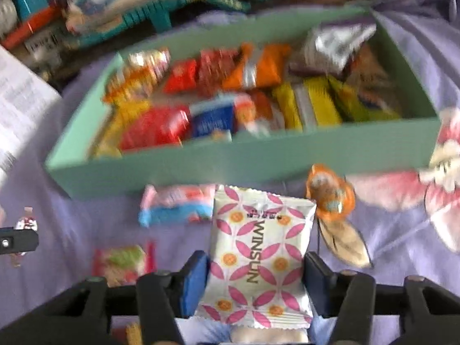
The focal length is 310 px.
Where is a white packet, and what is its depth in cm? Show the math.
Pixel: (258, 259)
Opposite edges: (252, 328), (273, 194)
Span in pixels = sqrt((273 - 252)**2 + (328 - 194)**2) = 136 px
True span ~ 5.8 cm
Distance from the camera = focal length * true span / span in pixels = 310 * 5.8 / 136 = 13.2 cm
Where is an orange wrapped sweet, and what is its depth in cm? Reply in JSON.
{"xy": [329, 197], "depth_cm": 22.9}
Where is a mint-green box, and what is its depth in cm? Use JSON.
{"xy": [244, 159], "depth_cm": 24.7}
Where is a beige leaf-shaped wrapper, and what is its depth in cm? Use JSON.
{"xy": [345, 243], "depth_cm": 21.9}
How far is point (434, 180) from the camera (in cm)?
23.2
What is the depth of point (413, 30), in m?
0.382
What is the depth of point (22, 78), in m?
0.552
